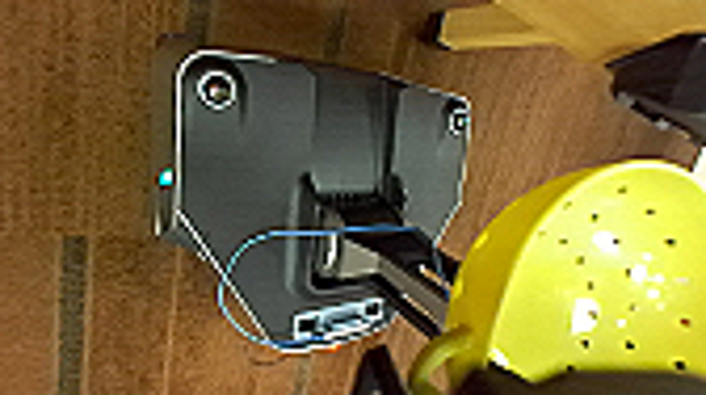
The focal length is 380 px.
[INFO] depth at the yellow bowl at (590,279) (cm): 17
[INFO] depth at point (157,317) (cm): 94
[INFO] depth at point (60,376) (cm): 87
